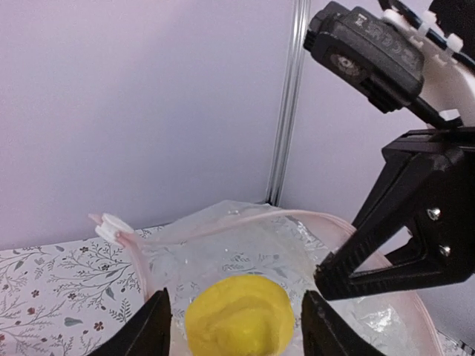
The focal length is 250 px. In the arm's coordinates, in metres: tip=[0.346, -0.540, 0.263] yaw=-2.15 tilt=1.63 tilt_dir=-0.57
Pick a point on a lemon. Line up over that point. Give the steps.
Lemon: pixel (241, 317)
Spot straight below the gripper: (234, 312)
Gap right in the picture ≈ 0.003 m
Gap up in the picture ≈ -0.003 m
Picture right, in the arm's axes = (cos(yaw), sin(yaw)) = (cos(-2.15), sin(-2.15)) = (-0.547, -0.837)
Picture up, in the arm's axes = (-sin(yaw), cos(yaw)) = (0.837, -0.547)
Move = gap right × picture right + gap up × picture up = 0.003 × (-0.547, -0.837) + (-0.003) × (0.837, -0.547) = (-0.004, -0.001) m
Target = tip + move = (0.346, -0.540) + (-0.004, -0.001) = (0.342, -0.541) m
Length of the move = √((-0.004)² + (-0.001)²) = 0.004 m
Lined up already (within 0.02 m)? 0.004 < 0.02, so yes
